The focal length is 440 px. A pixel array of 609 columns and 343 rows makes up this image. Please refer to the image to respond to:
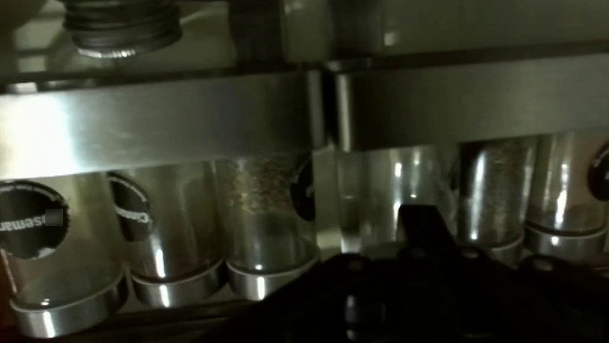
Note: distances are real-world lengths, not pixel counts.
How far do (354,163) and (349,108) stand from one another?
87mm

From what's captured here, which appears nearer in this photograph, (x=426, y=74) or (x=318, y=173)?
(x=426, y=74)

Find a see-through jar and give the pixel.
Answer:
(376,190)

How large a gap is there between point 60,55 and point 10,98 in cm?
8.7

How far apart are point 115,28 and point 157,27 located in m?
0.015

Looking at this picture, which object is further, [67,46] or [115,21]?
[67,46]

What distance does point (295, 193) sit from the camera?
18.7cm

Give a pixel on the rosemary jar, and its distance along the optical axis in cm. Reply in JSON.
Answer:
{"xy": [60, 256], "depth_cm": 18.1}

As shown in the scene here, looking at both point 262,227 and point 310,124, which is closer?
point 310,124

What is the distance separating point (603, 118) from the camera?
14.2 cm

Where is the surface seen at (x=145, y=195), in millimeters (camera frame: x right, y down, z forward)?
(-63, 10, 182)

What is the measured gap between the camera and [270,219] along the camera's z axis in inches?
7.43

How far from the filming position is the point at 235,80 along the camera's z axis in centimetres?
13.3

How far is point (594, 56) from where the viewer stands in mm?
136

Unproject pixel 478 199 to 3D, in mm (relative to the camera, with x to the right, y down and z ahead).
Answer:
(76, 12, 188)

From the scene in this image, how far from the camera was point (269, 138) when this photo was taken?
0.451ft

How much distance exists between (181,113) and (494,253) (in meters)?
0.147

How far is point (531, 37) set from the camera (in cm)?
21.6

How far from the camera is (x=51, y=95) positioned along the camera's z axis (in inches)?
5.16
